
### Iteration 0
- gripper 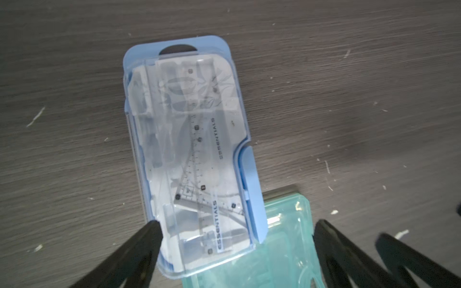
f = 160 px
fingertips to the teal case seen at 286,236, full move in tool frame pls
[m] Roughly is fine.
right 0.06 meters, then down 0.10 meters, then forward 0.06 meters

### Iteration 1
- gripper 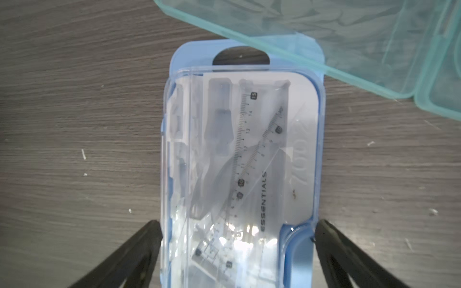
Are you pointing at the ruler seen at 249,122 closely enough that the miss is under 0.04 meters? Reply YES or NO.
NO
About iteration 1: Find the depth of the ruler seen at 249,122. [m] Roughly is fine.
0.09 meters
